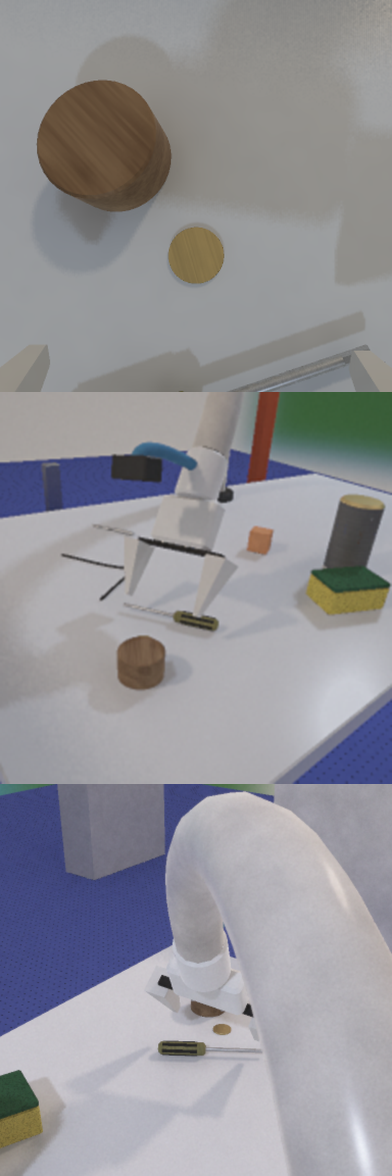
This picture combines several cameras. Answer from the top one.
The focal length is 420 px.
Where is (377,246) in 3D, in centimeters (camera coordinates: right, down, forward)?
(7.1, 2.0, 16.4)

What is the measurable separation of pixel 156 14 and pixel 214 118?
0.061 metres

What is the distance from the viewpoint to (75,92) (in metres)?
0.160

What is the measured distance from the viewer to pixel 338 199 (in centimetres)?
16.9

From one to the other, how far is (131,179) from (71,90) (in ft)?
0.145

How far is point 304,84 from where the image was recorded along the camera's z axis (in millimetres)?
181

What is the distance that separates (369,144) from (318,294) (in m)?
0.065

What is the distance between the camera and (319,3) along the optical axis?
0.188 meters

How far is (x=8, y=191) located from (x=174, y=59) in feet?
0.322

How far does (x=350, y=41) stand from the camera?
182mm

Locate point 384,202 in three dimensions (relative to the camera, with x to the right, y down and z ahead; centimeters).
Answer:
(7.5, 0.2, 16.7)

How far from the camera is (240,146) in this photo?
179 millimetres

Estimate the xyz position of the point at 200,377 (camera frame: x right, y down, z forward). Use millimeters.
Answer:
(2, 71, 163)

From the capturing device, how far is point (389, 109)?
0.571ft

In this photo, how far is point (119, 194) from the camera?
0.153 metres

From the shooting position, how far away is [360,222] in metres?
0.166

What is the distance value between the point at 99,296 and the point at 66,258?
0.073 feet
